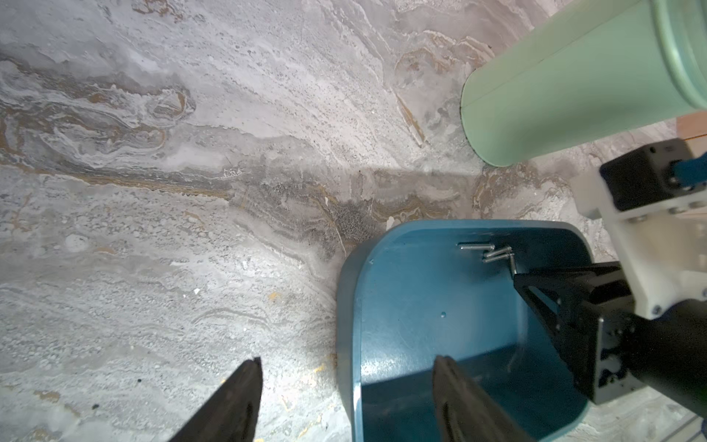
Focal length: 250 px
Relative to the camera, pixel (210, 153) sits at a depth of 17.2 cm.
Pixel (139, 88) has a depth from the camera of 15.8 cm.
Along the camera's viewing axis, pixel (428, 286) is 23.0 cm out.
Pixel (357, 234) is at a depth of 21.1 cm.
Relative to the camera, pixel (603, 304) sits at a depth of 15.3 cm.
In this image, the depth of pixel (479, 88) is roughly 23.2 cm.
